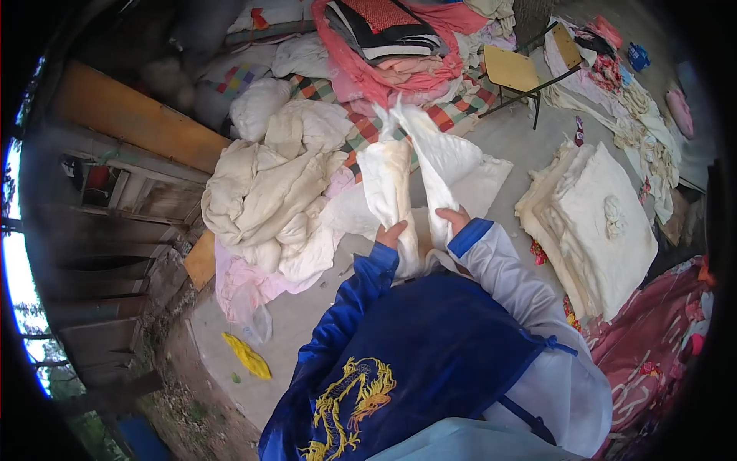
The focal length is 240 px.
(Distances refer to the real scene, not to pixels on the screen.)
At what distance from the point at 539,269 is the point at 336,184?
1.464 m

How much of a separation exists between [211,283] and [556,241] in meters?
2.633

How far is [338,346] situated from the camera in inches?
15.78

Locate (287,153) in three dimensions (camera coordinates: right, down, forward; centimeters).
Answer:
(-49.5, -42.3, 143.1)

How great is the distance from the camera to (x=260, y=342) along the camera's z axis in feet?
4.989

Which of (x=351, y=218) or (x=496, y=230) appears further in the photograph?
(x=351, y=218)

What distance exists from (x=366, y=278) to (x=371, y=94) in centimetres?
124.4

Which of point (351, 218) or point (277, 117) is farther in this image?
point (277, 117)

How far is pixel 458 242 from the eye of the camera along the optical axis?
47.5cm

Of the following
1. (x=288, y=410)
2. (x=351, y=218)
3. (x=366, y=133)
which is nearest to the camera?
(x=288, y=410)

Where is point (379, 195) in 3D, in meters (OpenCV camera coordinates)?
(0.038, -0.056, 0.563)

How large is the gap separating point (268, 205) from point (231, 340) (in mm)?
1286

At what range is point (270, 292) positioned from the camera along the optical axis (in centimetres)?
158.4

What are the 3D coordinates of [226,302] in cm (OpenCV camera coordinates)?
(-116.3, 70.6, 165.3)

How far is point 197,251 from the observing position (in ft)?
5.878

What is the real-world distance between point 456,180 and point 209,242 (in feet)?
6.568

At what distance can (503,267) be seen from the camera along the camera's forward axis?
413 millimetres

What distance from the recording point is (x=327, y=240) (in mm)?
1508

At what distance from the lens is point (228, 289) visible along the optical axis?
1.643 metres

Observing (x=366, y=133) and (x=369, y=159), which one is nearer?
(x=369, y=159)

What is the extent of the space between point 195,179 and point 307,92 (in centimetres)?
116.7

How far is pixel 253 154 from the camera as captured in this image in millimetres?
1335

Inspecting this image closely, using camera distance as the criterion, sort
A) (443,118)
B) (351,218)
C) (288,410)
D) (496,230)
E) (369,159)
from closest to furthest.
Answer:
(288,410) < (496,230) < (369,159) < (351,218) < (443,118)
